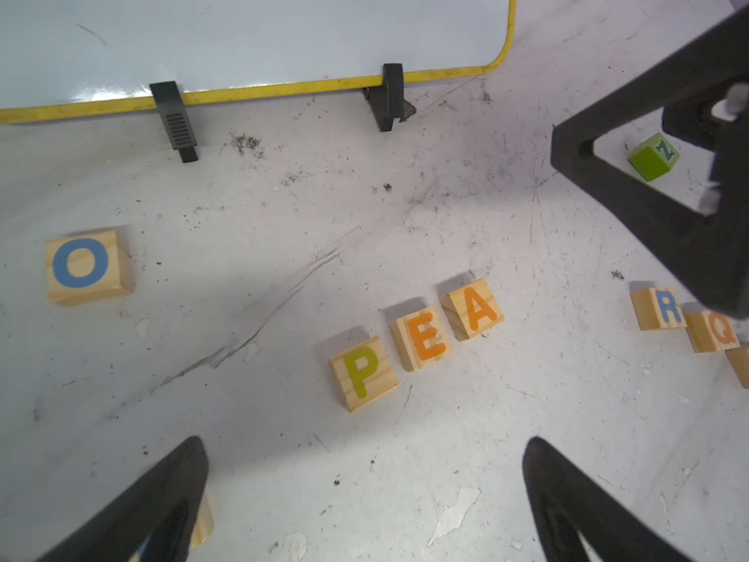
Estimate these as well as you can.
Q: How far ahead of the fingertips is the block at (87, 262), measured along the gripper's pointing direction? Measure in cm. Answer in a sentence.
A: Projected onto the approach axis, the distance from the fingertips to the block at (87, 262) comes to 8.1 cm.
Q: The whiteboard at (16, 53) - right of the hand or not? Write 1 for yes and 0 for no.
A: 0
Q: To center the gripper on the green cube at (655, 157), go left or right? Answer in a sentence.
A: To grasp the green cube at (655, 157), the jaws have to slide right.
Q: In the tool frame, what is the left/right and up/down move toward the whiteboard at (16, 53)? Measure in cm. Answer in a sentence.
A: The sideways and vertical offset from the gripper's axis to the whiteboard at (16, 53) is 17.1 cm left and 11.0 cm up.
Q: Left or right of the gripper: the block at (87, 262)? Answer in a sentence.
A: In the photo, the block at (87, 262) is found to the left of the gripper.
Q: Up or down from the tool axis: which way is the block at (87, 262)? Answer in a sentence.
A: In the end effector's frame, pointing straight at the block at (87, 262) requires the gripper to move up.
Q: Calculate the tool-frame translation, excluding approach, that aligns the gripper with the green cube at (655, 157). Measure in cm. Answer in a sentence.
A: In the gripper's own frame, pointing the fingers straight at the green cube at (655, 157) calls for a shift of 26.4 cm right and 5.0 cm up.
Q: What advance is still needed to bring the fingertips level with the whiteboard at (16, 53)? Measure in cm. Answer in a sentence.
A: Ignoring sideways offset, the whiteboard at (16, 53) is ahead of the fingertips along the tool axis by 12.0 cm.
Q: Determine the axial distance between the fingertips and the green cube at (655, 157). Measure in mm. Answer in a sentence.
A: The axial distance from the jaws to the green cube at (655, 157) is 243 mm.
